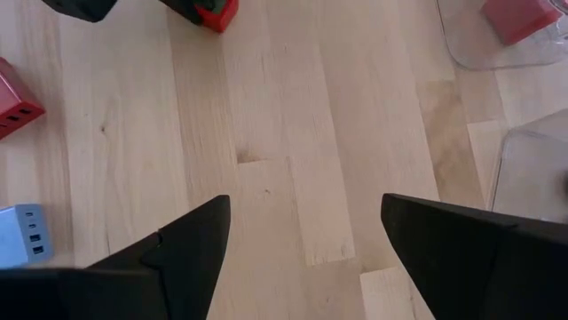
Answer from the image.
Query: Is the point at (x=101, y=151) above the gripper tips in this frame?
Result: Yes
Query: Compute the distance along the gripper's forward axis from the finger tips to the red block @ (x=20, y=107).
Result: ~12.8 centimeters
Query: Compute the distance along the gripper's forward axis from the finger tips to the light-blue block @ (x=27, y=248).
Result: ~7.7 centimeters
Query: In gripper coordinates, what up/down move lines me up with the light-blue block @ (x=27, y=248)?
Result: 7.9 centimeters down
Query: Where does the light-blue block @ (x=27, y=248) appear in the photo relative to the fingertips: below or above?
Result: Below
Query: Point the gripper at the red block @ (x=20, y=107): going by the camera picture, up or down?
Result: Up
